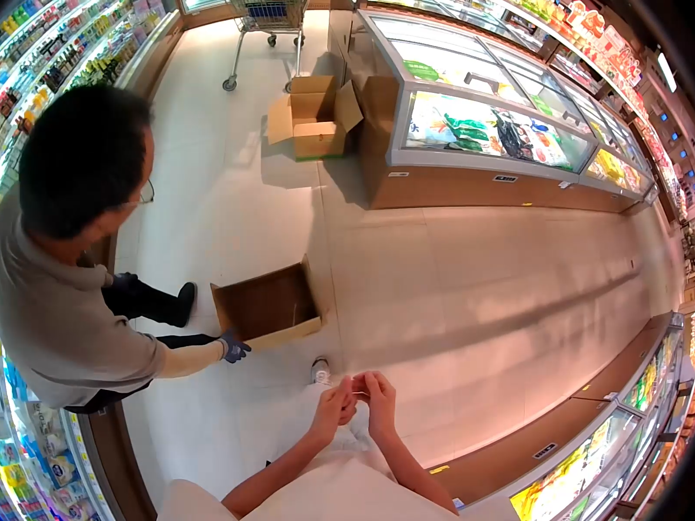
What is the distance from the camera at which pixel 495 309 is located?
1448 mm

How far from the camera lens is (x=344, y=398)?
38.7 centimetres

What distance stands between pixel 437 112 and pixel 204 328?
1.576m

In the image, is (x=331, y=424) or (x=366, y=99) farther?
(x=366, y=99)

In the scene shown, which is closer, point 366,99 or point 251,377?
point 251,377

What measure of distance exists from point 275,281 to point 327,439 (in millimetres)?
922

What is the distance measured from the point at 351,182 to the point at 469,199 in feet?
2.492

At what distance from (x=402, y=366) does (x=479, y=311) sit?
1.874 feet

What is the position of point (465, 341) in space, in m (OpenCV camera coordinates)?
(0.681, 0.451, 1.370)

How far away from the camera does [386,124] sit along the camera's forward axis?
52.47 inches

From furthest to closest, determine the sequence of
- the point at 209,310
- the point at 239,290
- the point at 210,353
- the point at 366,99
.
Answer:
1. the point at 366,99
2. the point at 209,310
3. the point at 239,290
4. the point at 210,353

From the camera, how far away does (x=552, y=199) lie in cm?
150.6

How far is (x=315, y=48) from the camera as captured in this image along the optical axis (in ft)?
6.463

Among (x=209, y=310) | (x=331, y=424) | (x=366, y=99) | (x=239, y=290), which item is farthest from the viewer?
(x=366, y=99)

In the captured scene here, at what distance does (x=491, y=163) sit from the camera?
1.224m

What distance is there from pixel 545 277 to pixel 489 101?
51.58 inches

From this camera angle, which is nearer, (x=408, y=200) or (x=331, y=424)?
(x=331, y=424)

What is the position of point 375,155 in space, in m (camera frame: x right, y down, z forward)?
(0.157, -0.554, 1.335)

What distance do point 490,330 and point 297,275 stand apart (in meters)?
1.173

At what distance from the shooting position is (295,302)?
4.284ft

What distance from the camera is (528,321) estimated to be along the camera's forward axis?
1.535m

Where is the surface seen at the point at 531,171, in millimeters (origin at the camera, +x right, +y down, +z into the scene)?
(1131, -540, 1271)

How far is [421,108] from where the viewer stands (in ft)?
3.479
